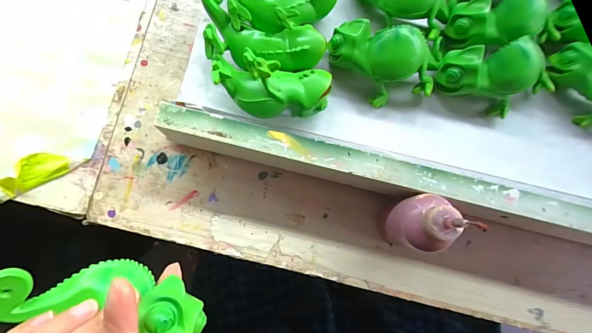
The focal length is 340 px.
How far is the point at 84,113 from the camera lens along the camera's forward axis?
282mm

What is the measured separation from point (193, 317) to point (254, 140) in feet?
0.377

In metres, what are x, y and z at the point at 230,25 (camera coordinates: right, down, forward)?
(-0.049, -0.105, 0.252)

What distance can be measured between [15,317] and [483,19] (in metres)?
0.350

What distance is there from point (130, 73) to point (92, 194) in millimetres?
106

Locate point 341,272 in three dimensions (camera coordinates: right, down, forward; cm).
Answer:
(3.7, 8.5, 27.3)

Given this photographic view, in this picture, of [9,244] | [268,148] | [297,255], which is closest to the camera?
[268,148]

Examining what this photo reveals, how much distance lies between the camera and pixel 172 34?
296mm

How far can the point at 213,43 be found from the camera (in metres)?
0.246

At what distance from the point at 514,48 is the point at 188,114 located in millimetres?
239

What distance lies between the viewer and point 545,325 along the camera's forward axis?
0.273m

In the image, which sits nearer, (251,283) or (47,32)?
(47,32)

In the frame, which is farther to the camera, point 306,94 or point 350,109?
point 350,109

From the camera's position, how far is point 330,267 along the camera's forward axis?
0.272m

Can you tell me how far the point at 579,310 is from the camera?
0.918 feet

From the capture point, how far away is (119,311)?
0.136 m

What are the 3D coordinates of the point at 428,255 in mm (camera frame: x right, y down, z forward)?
(109, 74, 278)

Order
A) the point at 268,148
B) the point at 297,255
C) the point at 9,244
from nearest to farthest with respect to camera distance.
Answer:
the point at 268,148, the point at 297,255, the point at 9,244

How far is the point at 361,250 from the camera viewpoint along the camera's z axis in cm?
27.5

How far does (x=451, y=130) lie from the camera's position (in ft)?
0.952

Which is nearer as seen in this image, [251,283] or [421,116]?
[421,116]

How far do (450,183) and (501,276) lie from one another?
0.371 feet

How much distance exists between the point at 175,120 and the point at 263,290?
12.27 inches
